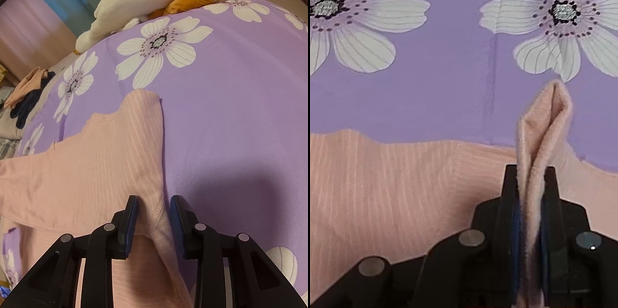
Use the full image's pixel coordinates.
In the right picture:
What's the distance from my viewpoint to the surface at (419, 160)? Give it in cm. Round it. 26 centimeters.
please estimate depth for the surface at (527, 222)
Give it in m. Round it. 0.10 meters.
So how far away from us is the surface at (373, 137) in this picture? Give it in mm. 270 millimeters.
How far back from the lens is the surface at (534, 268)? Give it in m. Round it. 0.09 meters.
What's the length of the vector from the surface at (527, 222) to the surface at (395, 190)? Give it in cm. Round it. 16 centimeters.
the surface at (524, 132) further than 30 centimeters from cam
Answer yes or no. No.
